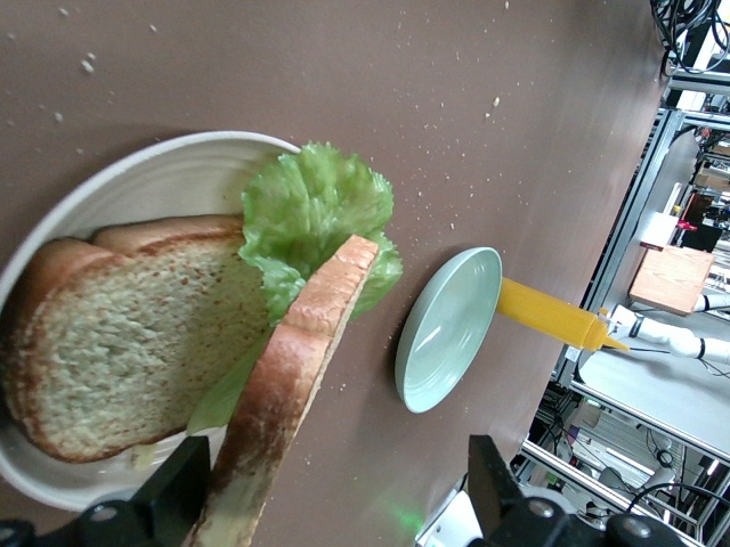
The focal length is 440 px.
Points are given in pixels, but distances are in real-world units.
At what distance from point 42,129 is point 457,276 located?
394 millimetres

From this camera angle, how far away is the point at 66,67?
157mm

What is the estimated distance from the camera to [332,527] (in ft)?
1.644

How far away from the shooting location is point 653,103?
1.119 metres

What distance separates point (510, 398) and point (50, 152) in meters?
1.060

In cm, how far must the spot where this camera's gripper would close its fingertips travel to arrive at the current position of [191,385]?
10.6

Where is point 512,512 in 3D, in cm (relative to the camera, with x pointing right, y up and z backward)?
(3.4, -5.6, -10.4)

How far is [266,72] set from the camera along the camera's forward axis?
22.0cm

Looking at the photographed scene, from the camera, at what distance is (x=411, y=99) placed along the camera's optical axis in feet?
1.055

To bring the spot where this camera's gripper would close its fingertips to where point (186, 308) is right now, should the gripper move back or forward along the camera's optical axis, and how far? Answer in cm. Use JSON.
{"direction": "forward", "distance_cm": 4.5}

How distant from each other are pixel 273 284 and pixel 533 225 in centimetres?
56.0

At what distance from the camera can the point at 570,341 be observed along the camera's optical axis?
562 mm

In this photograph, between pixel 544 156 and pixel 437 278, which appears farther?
pixel 544 156

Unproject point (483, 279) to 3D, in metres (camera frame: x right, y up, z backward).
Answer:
(0.137, -0.001, -0.529)

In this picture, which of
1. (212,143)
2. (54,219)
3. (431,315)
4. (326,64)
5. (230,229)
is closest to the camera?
(54,219)

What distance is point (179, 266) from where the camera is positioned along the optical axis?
199 mm

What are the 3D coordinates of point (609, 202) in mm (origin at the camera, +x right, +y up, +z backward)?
(615, 195, -1122)

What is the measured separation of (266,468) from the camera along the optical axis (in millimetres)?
132

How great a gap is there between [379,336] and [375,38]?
9.94 inches

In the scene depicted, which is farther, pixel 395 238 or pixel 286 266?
pixel 395 238

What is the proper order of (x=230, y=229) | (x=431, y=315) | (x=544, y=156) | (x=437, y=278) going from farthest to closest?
(x=544, y=156) > (x=431, y=315) > (x=437, y=278) > (x=230, y=229)

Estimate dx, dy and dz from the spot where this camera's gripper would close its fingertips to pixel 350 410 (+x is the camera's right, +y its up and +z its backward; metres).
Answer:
(-0.007, -0.067, -0.267)

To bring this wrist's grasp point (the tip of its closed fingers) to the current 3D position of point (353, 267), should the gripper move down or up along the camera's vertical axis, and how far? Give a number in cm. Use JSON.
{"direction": "up", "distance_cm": 6.7}

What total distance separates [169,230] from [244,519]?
0.406ft

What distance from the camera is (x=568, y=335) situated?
560mm

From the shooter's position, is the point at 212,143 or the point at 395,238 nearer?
the point at 212,143

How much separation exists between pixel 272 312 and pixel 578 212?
2.763 ft
